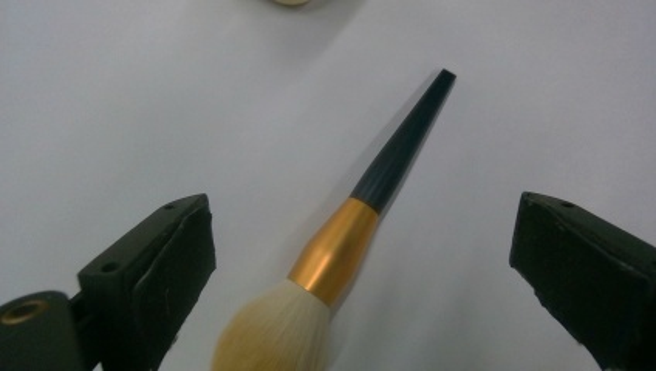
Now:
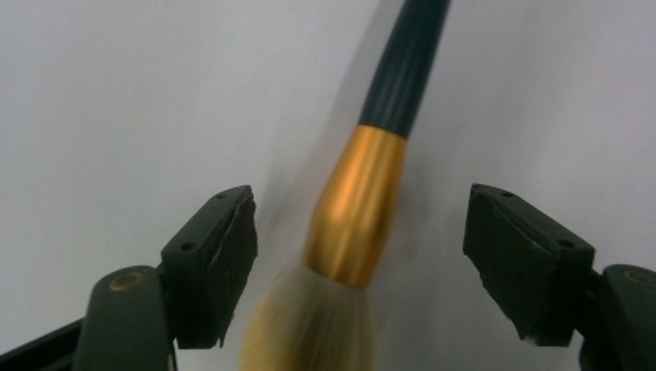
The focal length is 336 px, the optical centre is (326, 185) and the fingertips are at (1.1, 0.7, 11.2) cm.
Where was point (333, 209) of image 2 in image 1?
[319, 242]
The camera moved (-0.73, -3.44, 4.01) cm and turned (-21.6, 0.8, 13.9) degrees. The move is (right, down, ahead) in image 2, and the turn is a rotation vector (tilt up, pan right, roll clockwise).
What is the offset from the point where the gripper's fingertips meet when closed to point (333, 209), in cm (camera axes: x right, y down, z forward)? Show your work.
Match in image 1: (319, 242)
Lens distortion: small
Without the rotation = (319, 242) rotated by (21.6, -0.8, -13.9) degrees = (313, 116)
Disparity in y = 116 - 209 = -93 px
Pixels from centre = 116 - 185 = -69 px
Depth = (focal length × move down - pixels from centre × move ahead) / disparity = (336 × (-3.44) - (-69) × 4.01) / (-93) = (-1155.84 - (-276.69)) / (-93) = -879.15 / (-93) = 9.5 cm
Right of the camera = (x - centre x) × depth / focal length = (333 - 326) × 9.5 / 336 = 0.2 cm
Down from the camera = (y - centre y) × depth / focal length = (209 - 185) × 9.5 / 336 = 0.7 cm
Offset = (right, down, depth) - fingertips = (0.2, 0.7, 9.5) - (1.1, 0.7, 11.2) = (-0.9, 0.0, -1.7) cm
Would closing now pinch that exact spot? yes
